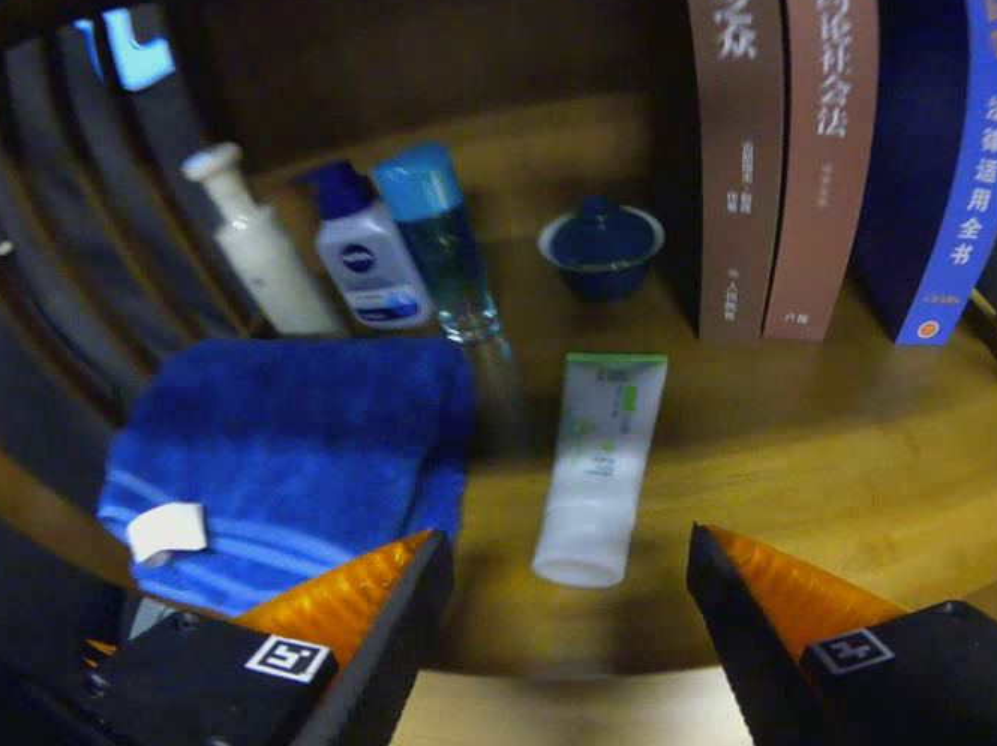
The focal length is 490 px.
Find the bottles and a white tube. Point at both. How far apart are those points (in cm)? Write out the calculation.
Bottles: pixel (365, 252), depth ≈ 27.4 cm
White tube: pixel (598, 469), depth ≈ 21.8 cm
Offset across the image ≈ 18.9 cm
Depth offset = 27.4 - 21.8 = 5.6 cm
Total distance = √(offset across the image² + depth offset²) = √(18.9² + 5.6²) = 19.7 cm
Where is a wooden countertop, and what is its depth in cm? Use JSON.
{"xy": [874, 463], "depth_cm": 20.1}
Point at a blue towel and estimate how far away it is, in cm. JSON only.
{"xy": [299, 463], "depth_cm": 17.5}
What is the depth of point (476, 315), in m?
0.29
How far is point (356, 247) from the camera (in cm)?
27.1
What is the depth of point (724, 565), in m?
0.11
